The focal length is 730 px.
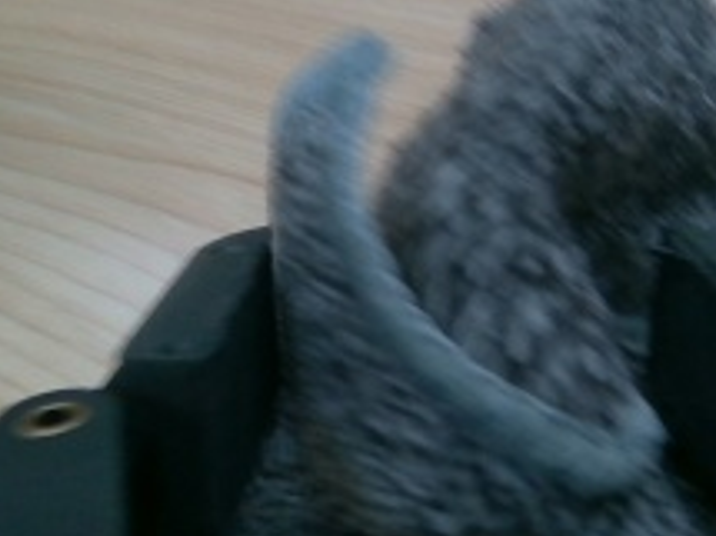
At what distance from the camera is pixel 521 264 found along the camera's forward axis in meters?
0.09

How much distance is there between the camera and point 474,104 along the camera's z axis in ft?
0.34

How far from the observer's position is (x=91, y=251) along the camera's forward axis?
17.5 centimetres

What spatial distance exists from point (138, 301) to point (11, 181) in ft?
0.18

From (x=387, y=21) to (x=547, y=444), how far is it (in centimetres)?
14.9

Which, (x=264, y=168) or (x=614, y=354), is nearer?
(x=614, y=354)

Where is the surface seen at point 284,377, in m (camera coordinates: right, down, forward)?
(-0.009, 0.014, 0.096)

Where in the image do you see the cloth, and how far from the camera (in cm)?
(571,121), 9.6 cm

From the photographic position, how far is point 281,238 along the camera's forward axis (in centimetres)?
9.4

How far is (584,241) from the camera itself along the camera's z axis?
99mm

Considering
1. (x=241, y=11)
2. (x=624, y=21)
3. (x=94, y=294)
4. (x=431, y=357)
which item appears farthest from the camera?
(x=241, y=11)

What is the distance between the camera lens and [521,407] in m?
0.08

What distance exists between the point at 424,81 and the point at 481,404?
0.12 m

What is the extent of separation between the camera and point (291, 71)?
0.20 m

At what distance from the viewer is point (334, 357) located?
9.0cm

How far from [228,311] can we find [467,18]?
0.481 feet

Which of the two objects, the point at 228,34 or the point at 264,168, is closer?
the point at 264,168

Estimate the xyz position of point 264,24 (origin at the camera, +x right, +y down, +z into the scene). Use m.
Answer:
(-0.027, -0.071, 0.209)
